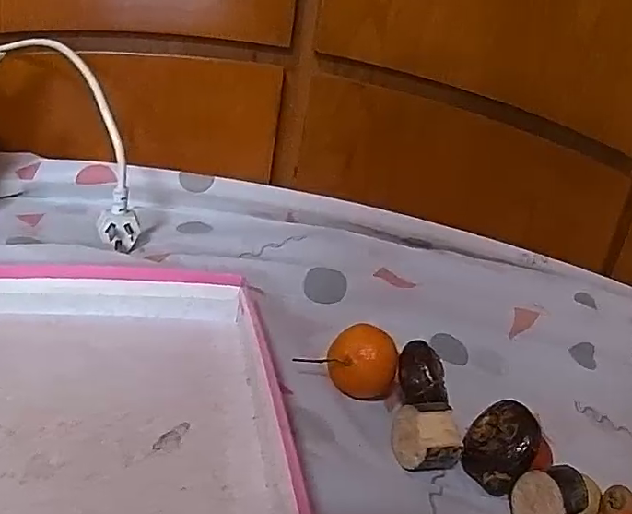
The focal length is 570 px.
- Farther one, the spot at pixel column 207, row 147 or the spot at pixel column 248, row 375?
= spot at pixel column 207, row 147
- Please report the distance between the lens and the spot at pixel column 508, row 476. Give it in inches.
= 10.3
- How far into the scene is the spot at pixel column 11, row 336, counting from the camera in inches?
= 11.0
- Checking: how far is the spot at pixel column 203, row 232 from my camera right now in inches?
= 18.5
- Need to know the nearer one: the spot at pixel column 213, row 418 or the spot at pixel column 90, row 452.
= spot at pixel column 90, row 452
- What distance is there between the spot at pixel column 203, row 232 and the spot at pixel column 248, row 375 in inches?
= 8.0
